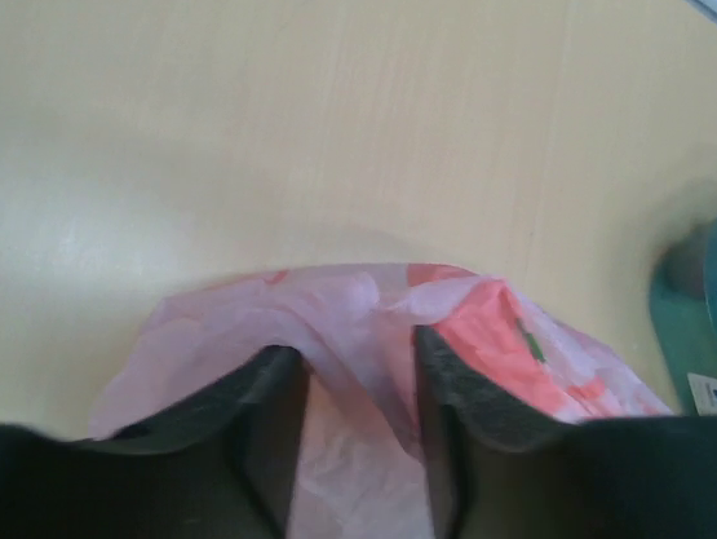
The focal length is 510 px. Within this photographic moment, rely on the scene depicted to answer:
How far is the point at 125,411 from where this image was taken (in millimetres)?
275

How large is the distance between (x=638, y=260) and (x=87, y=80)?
0.45 metres

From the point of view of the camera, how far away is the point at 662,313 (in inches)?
17.53

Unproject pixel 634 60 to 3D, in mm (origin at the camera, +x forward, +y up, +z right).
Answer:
(474, 201, 266)

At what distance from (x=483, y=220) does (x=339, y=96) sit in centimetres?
14.2

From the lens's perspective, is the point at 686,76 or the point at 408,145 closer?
the point at 408,145

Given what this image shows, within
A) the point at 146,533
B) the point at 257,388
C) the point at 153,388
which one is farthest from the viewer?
the point at 153,388

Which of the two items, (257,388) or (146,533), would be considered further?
(257,388)

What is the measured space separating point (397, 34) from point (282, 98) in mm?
106

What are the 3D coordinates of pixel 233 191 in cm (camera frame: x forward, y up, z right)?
(31.4, 4.7, -7.6)

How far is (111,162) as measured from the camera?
288mm

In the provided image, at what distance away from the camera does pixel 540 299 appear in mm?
404

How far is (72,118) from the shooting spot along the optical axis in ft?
0.93

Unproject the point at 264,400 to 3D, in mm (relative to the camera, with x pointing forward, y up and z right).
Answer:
(91, -23, -17)

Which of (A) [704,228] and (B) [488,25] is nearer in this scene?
(B) [488,25]

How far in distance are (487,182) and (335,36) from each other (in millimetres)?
155

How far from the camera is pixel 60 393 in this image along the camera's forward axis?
27.0 centimetres

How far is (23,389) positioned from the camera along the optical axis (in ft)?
0.87

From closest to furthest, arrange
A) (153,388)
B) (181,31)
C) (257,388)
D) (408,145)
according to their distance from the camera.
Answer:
(257,388), (153,388), (181,31), (408,145)

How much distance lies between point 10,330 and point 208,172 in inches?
5.25

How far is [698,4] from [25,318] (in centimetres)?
67.3

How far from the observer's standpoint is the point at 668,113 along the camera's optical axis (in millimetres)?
489

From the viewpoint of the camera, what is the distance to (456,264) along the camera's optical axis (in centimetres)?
37.5
